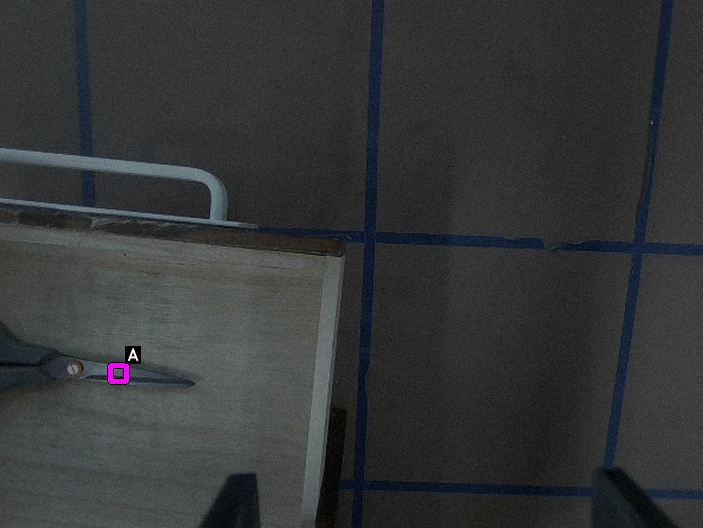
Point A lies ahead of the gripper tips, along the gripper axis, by 8 inches.
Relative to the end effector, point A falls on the left.
